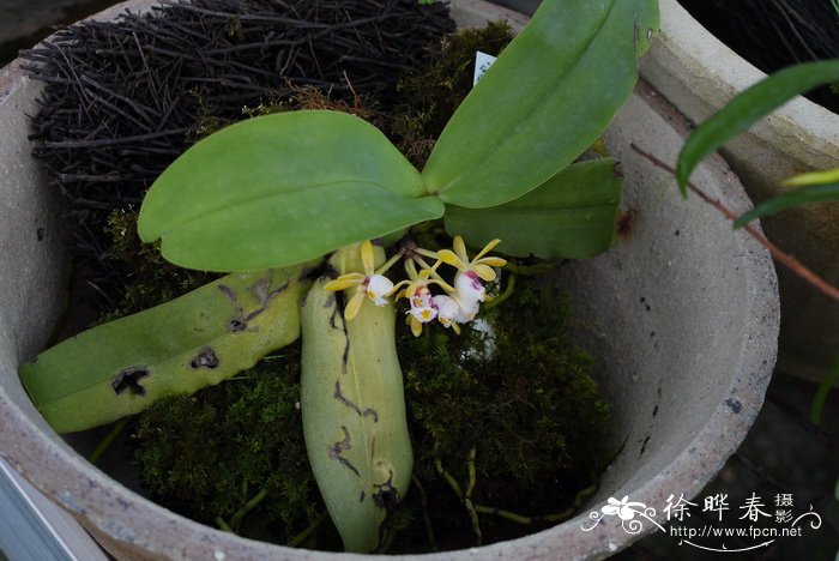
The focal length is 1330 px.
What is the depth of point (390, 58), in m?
0.392
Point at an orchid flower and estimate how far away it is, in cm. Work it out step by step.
Pixel: (364, 282)
Edge pixels: (344, 315), (394, 255)
Span in the image = sqrt((394 - 344)^2 + (315 - 255)^2) = 78 px
Physical span ≈ 2.0 cm
Distance from the camera = focal length * physical span / span in the image = 1330 * 2.0 / 78 = 34.1 cm
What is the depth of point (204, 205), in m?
0.311
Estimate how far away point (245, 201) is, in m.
0.315
